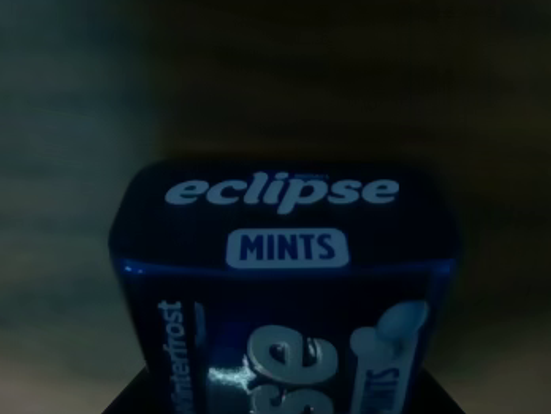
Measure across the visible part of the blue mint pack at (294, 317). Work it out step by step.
Actual size ≈ 3.4 cm
Edges: (132, 317), (434, 317)
Size in the image = 434 - 132 = 302 px
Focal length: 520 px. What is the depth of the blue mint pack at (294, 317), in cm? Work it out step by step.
Depth = focal length × actual size / size in the image = 520 × 3.4 / 302 = 5.9 cm
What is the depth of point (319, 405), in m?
0.064
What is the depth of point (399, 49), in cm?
6.6
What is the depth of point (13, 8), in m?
0.062
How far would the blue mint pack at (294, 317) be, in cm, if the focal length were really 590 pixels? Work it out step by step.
Depth = focal length × actual size / size in the image = 590 × 3.4 / 302 = 6.6 cm
